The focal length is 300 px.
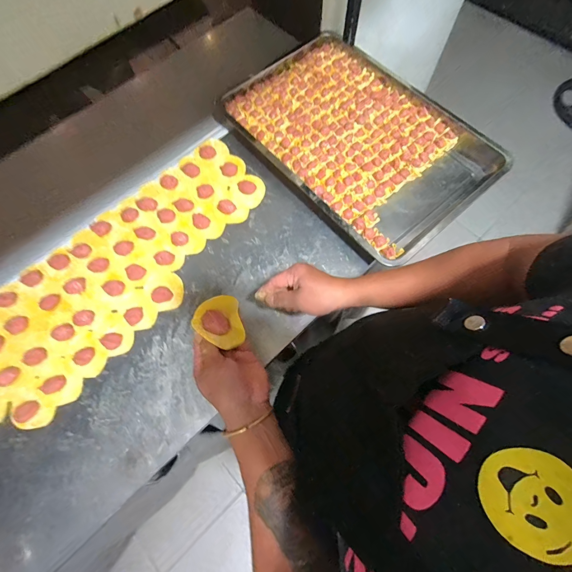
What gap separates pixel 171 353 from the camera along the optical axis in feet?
1.867

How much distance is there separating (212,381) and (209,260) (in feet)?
1.048

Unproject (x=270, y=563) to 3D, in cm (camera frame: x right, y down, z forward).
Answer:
(-1.6, 29.3, 31.9)

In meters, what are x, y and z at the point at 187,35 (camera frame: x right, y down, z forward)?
(-0.252, -0.639, 0.771)

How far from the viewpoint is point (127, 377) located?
1.828 ft

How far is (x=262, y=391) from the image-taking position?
390 millimetres

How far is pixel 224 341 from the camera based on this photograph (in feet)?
1.340

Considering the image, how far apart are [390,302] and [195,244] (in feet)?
1.379

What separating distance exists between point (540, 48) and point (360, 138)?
214.8 centimetres

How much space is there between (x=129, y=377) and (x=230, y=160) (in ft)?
1.690

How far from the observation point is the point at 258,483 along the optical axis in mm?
343

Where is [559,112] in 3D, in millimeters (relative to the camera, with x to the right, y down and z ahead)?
(1578, -1002, 1741)

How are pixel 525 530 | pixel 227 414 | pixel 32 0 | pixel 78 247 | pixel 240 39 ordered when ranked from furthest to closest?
pixel 240 39
pixel 78 247
pixel 32 0
pixel 227 414
pixel 525 530

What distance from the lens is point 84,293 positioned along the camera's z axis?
1.999 feet

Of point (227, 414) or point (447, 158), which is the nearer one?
point (227, 414)

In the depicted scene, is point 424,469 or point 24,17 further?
point 24,17

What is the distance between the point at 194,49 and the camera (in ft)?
2.594

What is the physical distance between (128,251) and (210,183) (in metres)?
0.236

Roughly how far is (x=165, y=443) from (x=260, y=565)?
264mm

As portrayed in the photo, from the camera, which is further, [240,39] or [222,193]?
[240,39]

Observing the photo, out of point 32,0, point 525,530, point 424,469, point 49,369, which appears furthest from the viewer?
point 49,369

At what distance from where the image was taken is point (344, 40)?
0.771 meters

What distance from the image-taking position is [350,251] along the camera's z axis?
2.056ft
